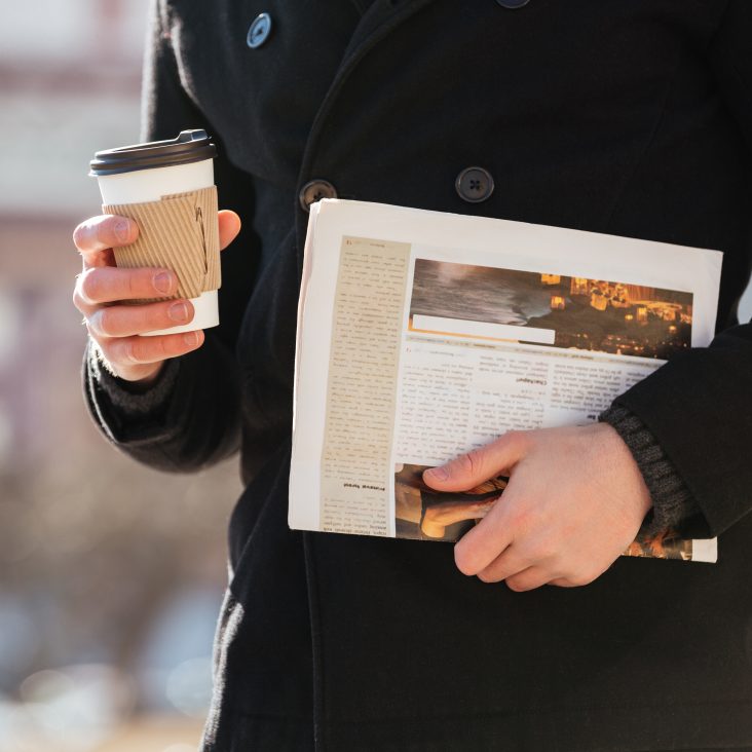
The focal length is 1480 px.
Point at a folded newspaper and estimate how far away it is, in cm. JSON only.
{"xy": [467, 353], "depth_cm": 106.4}
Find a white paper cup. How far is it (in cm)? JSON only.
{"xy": [157, 183], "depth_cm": 104.6}
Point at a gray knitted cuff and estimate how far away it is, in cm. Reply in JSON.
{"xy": [653, 473], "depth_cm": 102.4}
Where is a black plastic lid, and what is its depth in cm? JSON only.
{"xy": [155, 154], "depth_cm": 103.6}
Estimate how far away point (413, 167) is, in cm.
113.6
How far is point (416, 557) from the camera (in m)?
1.11
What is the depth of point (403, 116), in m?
1.14
